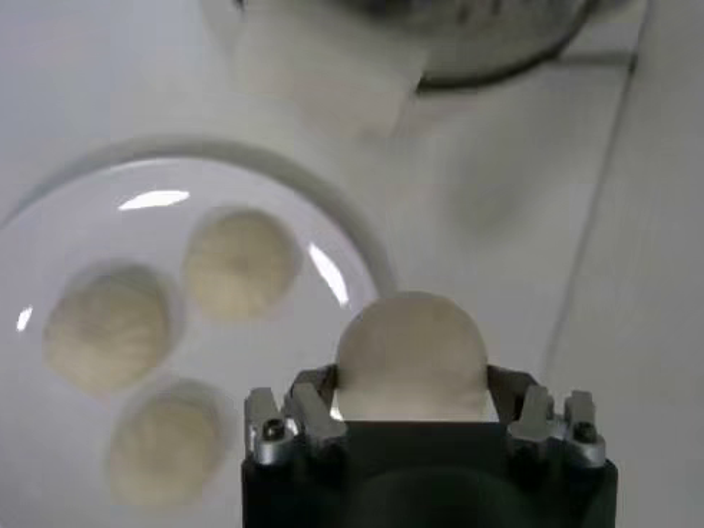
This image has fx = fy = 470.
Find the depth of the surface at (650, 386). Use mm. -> Roughly 480 mm from the viewpoint.
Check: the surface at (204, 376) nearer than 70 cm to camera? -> Yes.
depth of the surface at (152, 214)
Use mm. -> 372 mm from the camera.
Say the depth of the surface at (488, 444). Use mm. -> 151 mm or so.
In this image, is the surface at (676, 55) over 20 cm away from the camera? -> Yes.
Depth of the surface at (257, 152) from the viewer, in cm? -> I'd say 40 cm.
